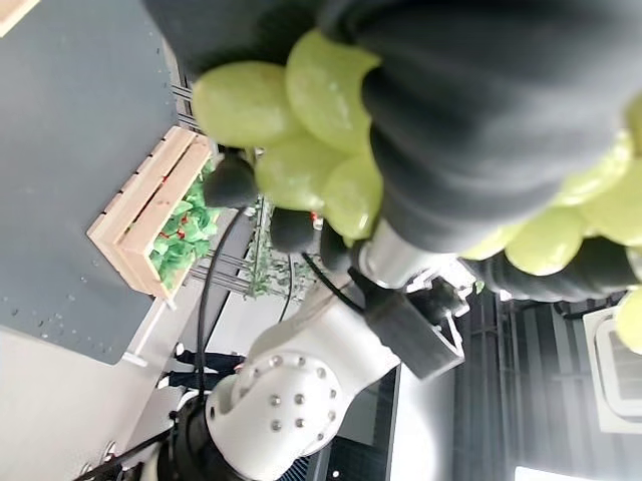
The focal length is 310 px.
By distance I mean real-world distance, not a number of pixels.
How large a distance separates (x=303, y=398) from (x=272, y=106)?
8.20 inches

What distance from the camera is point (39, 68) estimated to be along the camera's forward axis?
1.367 ft

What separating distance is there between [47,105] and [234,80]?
553mm

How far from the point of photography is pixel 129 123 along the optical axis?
0.68m

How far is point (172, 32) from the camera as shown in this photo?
0.239 ft

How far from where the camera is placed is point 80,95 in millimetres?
511

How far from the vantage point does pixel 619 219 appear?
0.279 ft

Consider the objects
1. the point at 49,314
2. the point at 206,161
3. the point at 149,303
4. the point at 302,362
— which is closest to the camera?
the point at 302,362

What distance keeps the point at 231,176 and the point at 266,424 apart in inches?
7.65

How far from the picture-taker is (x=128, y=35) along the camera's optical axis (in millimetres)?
602

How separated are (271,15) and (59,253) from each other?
0.64 meters

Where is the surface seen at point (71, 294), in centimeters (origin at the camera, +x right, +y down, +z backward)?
(-47.3, 6.8, -58.3)

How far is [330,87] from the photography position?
0.07 m

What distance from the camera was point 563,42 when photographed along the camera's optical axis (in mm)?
40

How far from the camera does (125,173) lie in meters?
0.70

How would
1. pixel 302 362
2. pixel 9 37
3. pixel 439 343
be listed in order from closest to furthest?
pixel 439 343 → pixel 302 362 → pixel 9 37

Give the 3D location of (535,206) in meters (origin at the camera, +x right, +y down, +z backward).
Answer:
(0.040, -0.010, -0.061)

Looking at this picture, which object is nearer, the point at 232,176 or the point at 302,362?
the point at 232,176

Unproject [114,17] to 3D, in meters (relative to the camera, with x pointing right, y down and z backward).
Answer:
(-0.372, -0.421, -0.549)

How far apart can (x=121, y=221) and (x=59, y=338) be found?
240mm

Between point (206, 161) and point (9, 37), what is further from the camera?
point (206, 161)

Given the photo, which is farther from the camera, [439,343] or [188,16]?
[439,343]

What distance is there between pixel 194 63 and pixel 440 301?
0.20 meters
